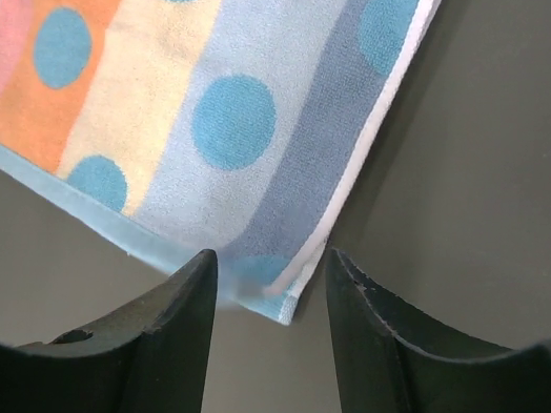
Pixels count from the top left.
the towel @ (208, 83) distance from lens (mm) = 207
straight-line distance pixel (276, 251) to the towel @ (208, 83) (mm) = 91
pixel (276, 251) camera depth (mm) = 198
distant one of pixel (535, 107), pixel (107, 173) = pixel (107, 173)
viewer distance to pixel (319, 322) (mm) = 193
